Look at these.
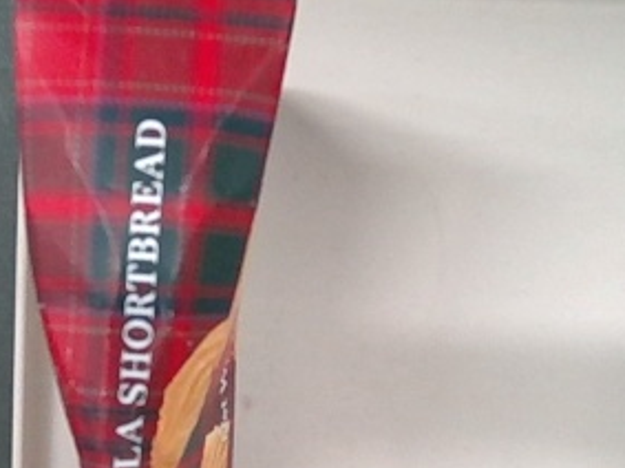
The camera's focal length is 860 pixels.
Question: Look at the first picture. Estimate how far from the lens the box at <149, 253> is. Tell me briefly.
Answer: Somewhere near 11.7 cm.

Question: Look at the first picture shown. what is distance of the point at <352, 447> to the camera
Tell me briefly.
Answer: 25.4 cm from the camera.

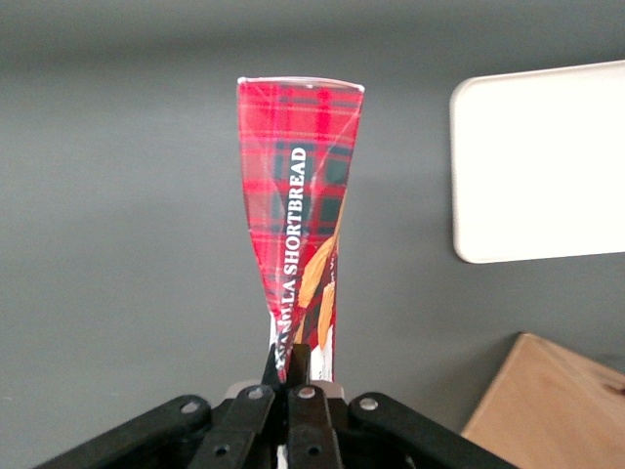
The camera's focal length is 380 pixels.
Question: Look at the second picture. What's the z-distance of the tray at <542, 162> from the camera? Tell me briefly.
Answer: Somewhere near 53.6 cm.

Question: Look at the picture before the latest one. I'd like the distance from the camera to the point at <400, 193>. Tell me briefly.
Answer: Somewhere near 25.4 cm.

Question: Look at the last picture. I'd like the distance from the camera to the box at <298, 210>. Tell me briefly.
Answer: 12.0 cm.

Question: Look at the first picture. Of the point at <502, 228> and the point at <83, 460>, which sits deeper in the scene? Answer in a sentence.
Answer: The point at <502, 228> is farther.

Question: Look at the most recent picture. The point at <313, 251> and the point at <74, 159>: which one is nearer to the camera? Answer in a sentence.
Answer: The point at <313, 251> is nearer.

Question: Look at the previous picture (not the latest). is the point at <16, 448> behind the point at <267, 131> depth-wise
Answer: Yes.

